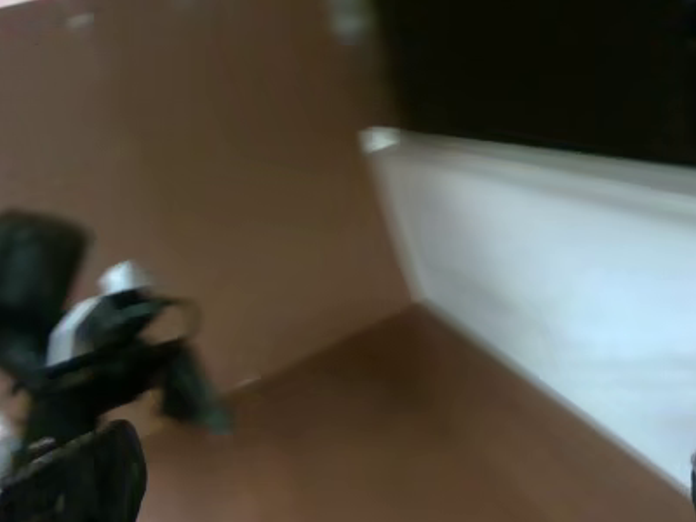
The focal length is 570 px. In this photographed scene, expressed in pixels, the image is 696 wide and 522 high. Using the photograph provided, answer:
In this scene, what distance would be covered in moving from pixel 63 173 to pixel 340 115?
0.497m

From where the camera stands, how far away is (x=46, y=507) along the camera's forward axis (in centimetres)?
7.7

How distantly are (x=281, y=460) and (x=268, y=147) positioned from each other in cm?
56.7

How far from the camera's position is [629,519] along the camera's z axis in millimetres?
633

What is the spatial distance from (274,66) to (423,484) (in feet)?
2.536

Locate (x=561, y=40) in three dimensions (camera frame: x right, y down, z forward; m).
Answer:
(0.393, -0.407, 0.987)

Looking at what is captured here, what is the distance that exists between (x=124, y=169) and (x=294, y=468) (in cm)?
58.5

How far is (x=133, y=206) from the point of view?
105.0 centimetres

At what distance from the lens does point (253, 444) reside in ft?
3.316

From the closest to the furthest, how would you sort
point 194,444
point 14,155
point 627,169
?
1. point 627,169
2. point 14,155
3. point 194,444

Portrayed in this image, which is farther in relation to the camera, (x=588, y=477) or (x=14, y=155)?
(x=14, y=155)

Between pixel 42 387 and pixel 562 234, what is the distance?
0.549m

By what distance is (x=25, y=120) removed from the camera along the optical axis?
0.969 meters

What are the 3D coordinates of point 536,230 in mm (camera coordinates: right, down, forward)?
(252, -40, 725)

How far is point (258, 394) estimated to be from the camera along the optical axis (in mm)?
1151

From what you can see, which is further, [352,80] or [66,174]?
[352,80]

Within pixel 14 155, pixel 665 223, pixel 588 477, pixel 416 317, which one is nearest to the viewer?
pixel 665 223

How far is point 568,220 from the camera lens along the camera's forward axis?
0.650 meters

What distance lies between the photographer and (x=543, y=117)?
1068 mm

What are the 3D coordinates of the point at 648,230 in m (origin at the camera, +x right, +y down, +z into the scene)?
(0.299, -0.030, 0.527)

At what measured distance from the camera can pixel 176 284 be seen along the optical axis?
1111 millimetres

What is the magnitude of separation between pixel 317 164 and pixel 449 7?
0.397 metres

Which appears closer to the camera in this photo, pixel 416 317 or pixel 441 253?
pixel 441 253
